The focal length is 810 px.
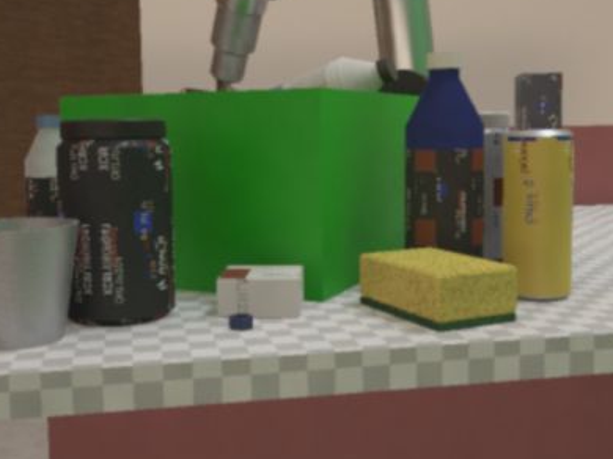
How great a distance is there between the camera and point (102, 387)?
1.594ft

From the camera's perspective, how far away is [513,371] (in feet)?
1.782

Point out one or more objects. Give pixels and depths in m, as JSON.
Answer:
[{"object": "bottle", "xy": [445, 164], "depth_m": 0.664}, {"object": "sponge", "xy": [439, 288], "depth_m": 0.548}, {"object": "jar", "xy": [118, 219], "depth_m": 0.560}, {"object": "can", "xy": [539, 212], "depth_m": 0.629}]

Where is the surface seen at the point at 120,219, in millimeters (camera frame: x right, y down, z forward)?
(-130, -7, 560)

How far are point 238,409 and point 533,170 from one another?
0.793m

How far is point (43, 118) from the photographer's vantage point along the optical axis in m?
0.821

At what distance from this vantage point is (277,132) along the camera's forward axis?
0.646 meters

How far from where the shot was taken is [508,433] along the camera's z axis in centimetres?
139.7

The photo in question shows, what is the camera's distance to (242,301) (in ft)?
1.956

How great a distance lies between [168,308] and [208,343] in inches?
3.06

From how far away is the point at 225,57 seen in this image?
1.246 metres

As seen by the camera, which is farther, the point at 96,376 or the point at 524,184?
the point at 524,184

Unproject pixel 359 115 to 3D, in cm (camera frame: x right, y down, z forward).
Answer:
(4.6, -10.0, 70.6)

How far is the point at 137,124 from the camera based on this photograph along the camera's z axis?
562 mm

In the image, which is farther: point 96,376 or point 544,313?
point 544,313

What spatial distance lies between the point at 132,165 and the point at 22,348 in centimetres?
14.1

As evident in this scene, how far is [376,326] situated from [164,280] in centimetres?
15.6
